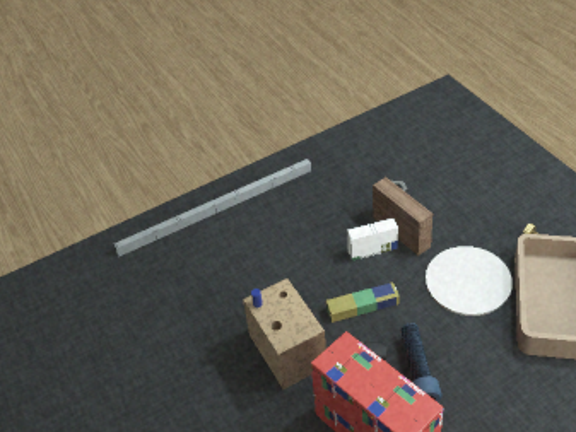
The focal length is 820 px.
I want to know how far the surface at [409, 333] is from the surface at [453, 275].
Around 114 mm.
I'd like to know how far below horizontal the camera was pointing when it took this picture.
Around 47 deg.
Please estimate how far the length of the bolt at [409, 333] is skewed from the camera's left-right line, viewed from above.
Around 84 deg.
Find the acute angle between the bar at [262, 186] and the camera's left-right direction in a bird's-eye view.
Around 29 deg.
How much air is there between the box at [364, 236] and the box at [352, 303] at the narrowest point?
Around 58 mm.
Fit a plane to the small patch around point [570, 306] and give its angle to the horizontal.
Around 0 deg.
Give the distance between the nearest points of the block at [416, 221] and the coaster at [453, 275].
Around 17 mm.
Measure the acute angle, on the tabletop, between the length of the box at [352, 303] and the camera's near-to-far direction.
Around 80 deg.
